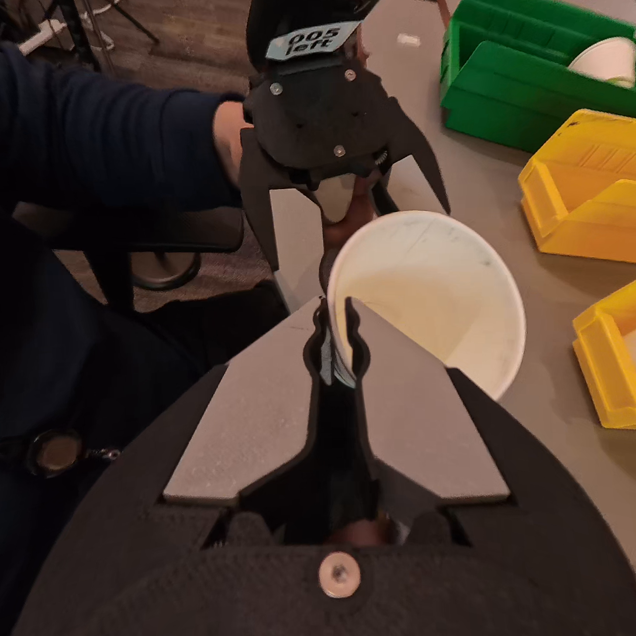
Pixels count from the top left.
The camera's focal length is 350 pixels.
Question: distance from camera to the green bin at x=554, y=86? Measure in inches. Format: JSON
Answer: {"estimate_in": 15.8}

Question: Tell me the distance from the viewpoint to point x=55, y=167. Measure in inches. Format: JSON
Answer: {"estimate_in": 12.5}

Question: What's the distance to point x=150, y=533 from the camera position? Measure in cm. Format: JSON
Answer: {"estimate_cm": 5.8}

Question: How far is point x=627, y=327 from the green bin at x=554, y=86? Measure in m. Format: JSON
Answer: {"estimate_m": 0.293}

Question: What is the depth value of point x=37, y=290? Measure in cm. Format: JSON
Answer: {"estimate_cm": 27.8}

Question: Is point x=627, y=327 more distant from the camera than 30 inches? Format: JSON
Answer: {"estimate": false}

